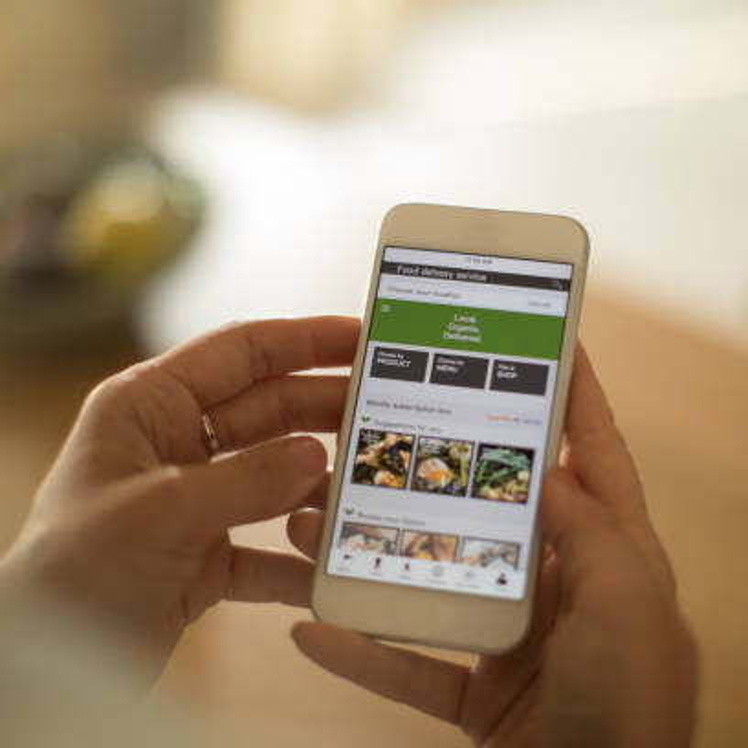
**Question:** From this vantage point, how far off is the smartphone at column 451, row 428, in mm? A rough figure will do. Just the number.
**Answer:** 436

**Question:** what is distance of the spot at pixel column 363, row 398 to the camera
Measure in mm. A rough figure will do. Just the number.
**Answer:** 444

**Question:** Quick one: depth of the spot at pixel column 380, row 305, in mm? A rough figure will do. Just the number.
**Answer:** 448

